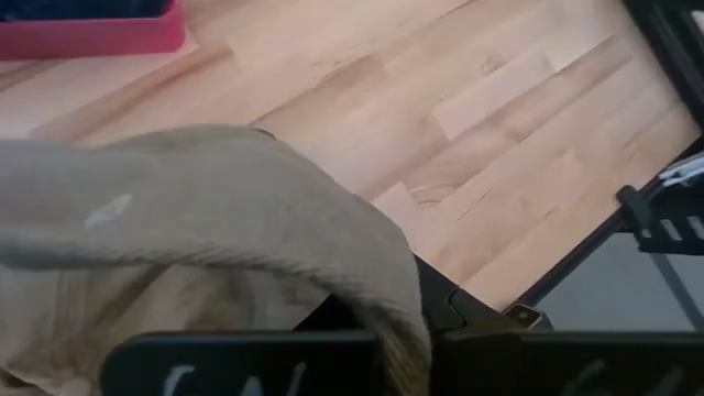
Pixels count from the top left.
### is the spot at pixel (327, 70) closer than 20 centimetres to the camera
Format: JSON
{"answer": false}

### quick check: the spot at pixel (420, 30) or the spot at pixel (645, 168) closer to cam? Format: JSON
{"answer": "spot at pixel (420, 30)"}

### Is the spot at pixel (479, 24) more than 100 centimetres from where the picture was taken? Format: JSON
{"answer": false}

